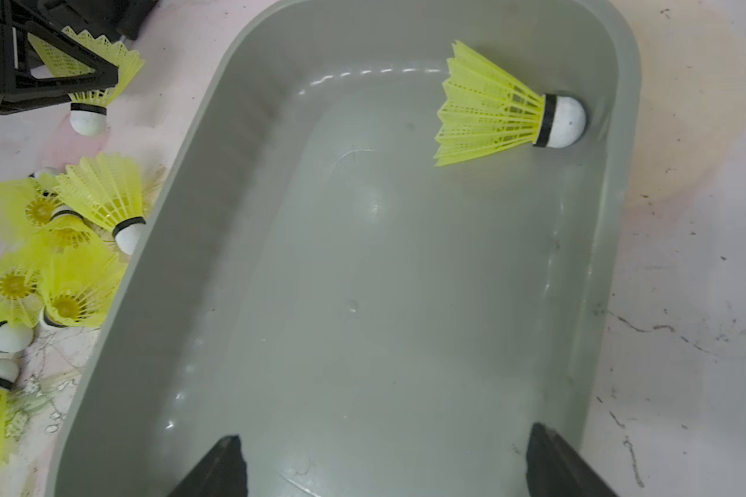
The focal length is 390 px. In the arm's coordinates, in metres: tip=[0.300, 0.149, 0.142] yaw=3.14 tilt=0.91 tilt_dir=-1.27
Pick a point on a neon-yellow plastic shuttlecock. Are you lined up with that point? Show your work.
Neon-yellow plastic shuttlecock: pixel (97, 186)
Going straight down, the gripper lands at: (470, 429)
Offset right in the image ≈ -0.290 m
Offset up in the image ≈ 0.166 m
Image right, in the arm's axes = (cos(yaw), sin(yaw)) = (cos(3.14), sin(3.14)) = (-1.000, 0.002)
Image up, in the arm's axes = (-sin(yaw), cos(yaw)) = (-0.002, -1.000)
Move = offset right × image right + offset up × image up = -0.290 × (-1.000, 0.002) + 0.166 × (-0.002, -1.000) = (0.290, -0.167) m
New position = tip + move = (0.300, 0.149) + (0.290, -0.167) = (0.590, -0.018) m
Distance to move = √(0.290² + (-0.167)²) = 0.335 m
Lined up (within 0.02 m)? 0.335 ≥ 0.02, so no
